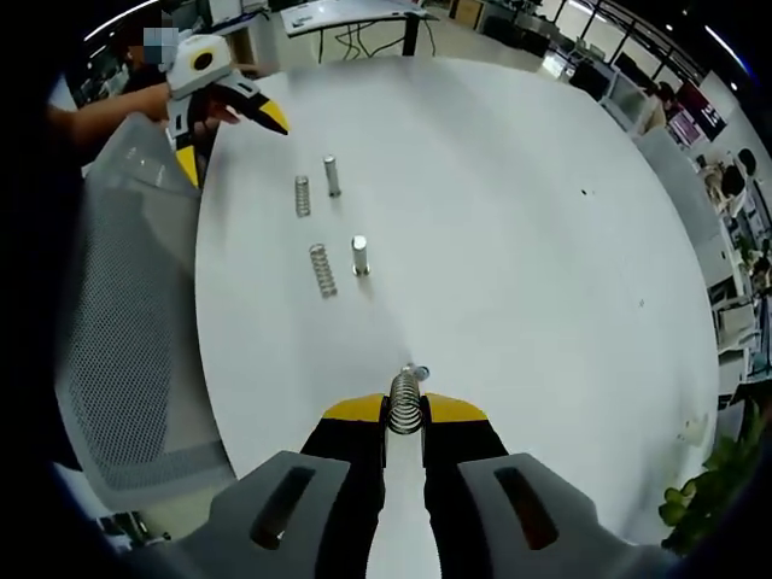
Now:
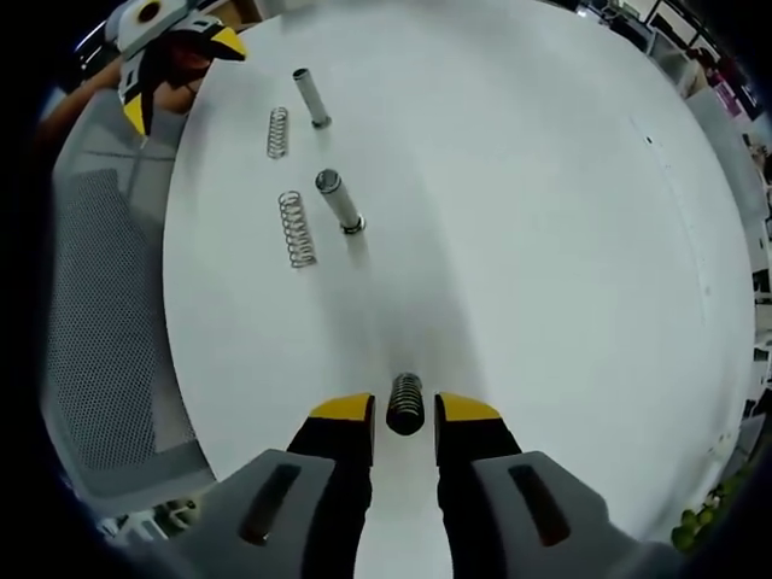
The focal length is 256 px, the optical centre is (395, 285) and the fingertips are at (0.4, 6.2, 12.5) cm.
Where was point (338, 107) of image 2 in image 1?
[349, 180]
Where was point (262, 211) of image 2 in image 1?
[290, 259]
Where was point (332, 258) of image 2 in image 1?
[349, 292]
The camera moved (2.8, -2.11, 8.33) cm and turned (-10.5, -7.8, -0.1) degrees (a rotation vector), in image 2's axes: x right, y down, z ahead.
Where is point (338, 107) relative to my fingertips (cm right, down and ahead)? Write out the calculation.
Match in image 1: (349, 180)
Lens distortion: too large to triangulate
Depth ~ 17.5 cm
Right of the camera ~ -4.9 cm
Down from the camera ~ -15.0 cm
From the fingertips = (right, down, depth) - fingertips = (-4.9, -15.0, 17.5) - (0.4, 6.2, 12.5) = (-5.3, -21.2, 5.0) cm
Between the fingers? no
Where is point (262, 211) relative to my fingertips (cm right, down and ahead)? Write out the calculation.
Match in image 1: (290, 259)
Lens distortion: too large to triangulate
Depth ~ 16.4 cm
Right of the camera ~ -9.8 cm
Down from the camera ~ -5.4 cm
From the fingertips = (right, down, depth) - fingertips = (-9.8, -5.4, 16.4) - (0.4, 6.2, 12.5) = (-10.2, -11.6, 3.9) cm
Between the fingers? no
